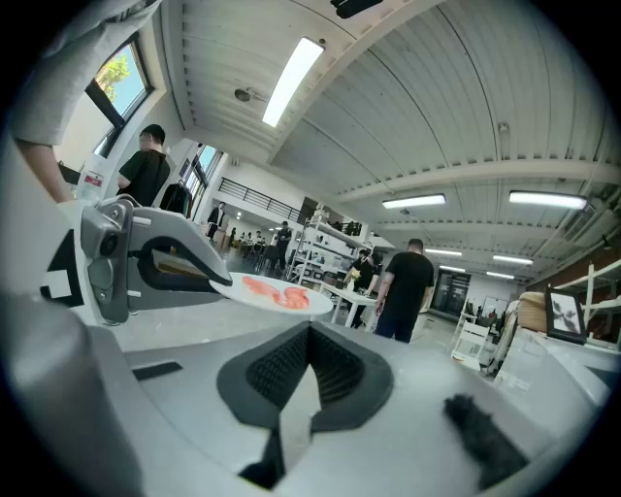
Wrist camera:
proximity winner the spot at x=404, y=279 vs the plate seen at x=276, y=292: the plate seen at x=276, y=292
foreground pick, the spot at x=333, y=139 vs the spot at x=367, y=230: the spot at x=333, y=139
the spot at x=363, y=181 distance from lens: 267cm
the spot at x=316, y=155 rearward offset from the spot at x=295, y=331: 223cm
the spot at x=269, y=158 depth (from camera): 252cm
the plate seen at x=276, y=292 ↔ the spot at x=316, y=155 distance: 272cm
